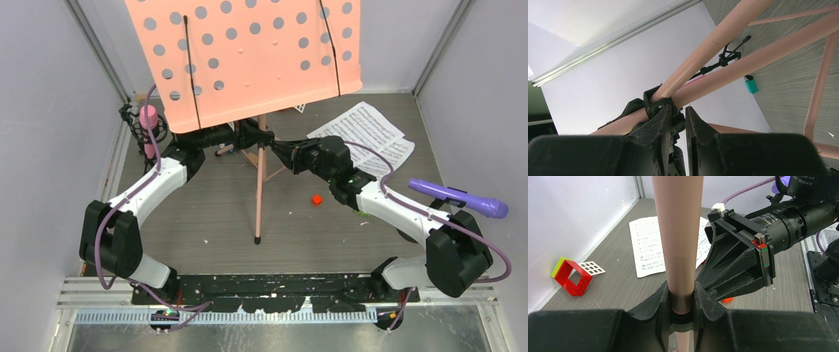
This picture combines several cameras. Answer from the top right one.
> fingertips to the black collar at pixel (x=652, y=99) under 1.5 cm?
no
